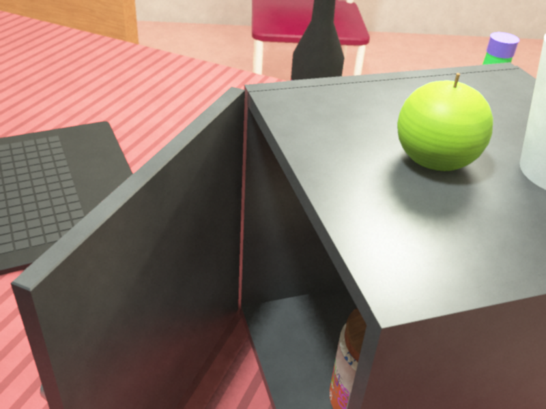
Prompt: Looking at this photo, what's the depth of the laptop at (53, 186)?
Options: 54.5 centimetres | 85.0 centimetres
Response: 85.0 centimetres

Prompt: Looking at this photo, what's the depth of the spot at (304, 221)?
Options: 37.7 centimetres | 63.1 centimetres
Response: 63.1 centimetres

Prompt: Looking at this photo, what's the depth of the spot at (175, 206)?
Options: 11.2 centimetres | 45.5 centimetres | 22.5 centimetres
Response: 45.5 centimetres

Prompt: Looking at this photo, what's the depth of the spot at (132, 46)?
Options: 129.1 centimetres | 195.9 centimetres
Response: 129.1 centimetres

Prompt: Looking at this photo, what's the depth of the spot at (241, 301)?
Options: 36.8 centimetres | 68.0 centimetres
Response: 68.0 centimetres

Prompt: Looking at this photo, what's the depth of the spot at (207, 350)?
Options: 92.0 centimetres | 43.3 centimetres | 63.1 centimetres
Response: 63.1 centimetres

Prompt: Can you estimate how far the spot at (57, 28) is from the laptop at (53, 186)?
Options: 64.5 centimetres | 127.5 centimetres
Response: 64.5 centimetres

